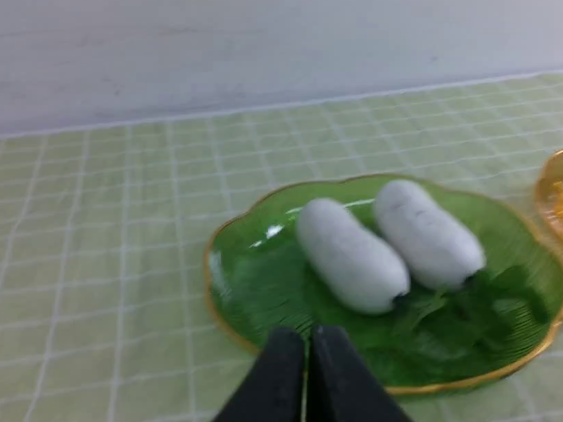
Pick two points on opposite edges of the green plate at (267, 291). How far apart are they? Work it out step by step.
Real size: about 23.9 cm
Edges: (212, 236), (558, 325)
Size in the image = sqrt((558 - 212)^2 + (325 - 236)^2) = 357 px
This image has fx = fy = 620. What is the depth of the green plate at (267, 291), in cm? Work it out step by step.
Depth = focal length * real size / size in the image = 620 * 23.9 / 357 = 41.5 cm
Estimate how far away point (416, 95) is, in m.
0.793
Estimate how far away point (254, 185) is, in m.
0.603
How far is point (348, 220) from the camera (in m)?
0.441
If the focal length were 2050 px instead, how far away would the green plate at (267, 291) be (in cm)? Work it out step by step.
Depth = focal length * real size / size in the image = 2050 * 23.9 / 357 = 137.2 cm
